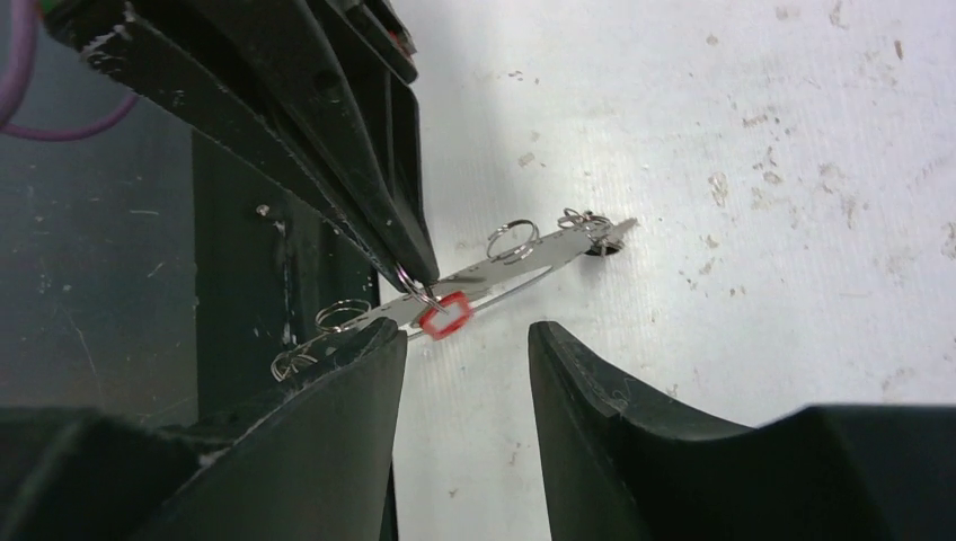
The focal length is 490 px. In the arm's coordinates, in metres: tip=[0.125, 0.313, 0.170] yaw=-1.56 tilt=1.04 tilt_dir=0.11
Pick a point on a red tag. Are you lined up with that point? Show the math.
Red tag: at (440, 324)
Going straight down, the gripper lands at: (512, 339)
Offset right in the picture ~ -0.022 m
Offset up in the picture ~ 0.004 m
Picture right, in the arm's axes = (cos(yaw), sin(yaw)) = (cos(-1.56), sin(-1.56)) = (0.011, -1.000)
Picture up, in the arm's axes = (-sin(yaw), cos(yaw)) = (1.000, 0.011)
Move = offset right * picture right + offset up * picture up = -0.022 * (0.011, -1.000) + 0.004 * (1.000, 0.011) = (0.004, 0.022) m
New position = tip + move = (0.125, 0.313) + (0.004, 0.022) = (0.129, 0.335) m
Distance to move = sqrt(0.004**2 + 0.022**2) = 0.022 m
Lined up (within 0.02 m)? 0.022 >= 0.02, so no
